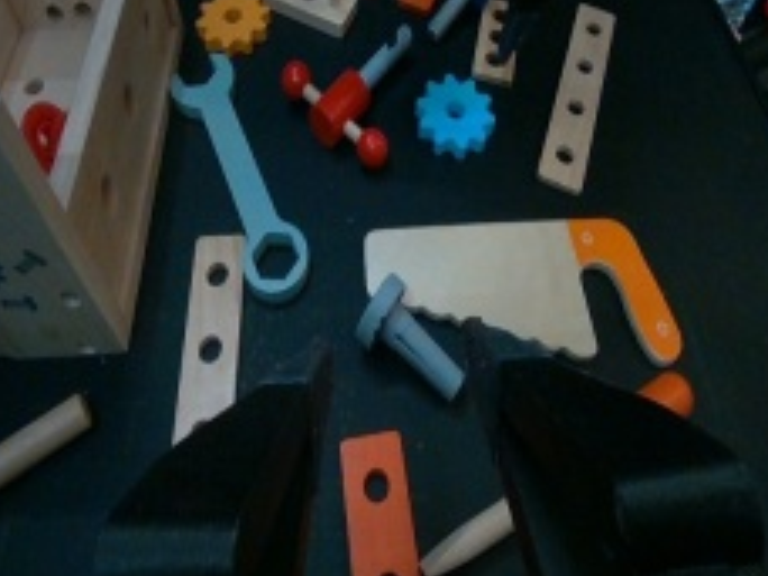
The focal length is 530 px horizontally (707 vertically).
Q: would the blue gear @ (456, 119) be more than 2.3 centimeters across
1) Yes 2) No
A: 1
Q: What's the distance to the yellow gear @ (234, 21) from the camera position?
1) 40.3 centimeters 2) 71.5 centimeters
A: 1
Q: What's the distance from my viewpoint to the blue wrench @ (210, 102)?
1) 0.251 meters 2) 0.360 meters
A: 2
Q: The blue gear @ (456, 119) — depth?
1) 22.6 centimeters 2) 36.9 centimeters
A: 2
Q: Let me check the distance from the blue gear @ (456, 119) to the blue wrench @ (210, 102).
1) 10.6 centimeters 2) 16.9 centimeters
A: 2
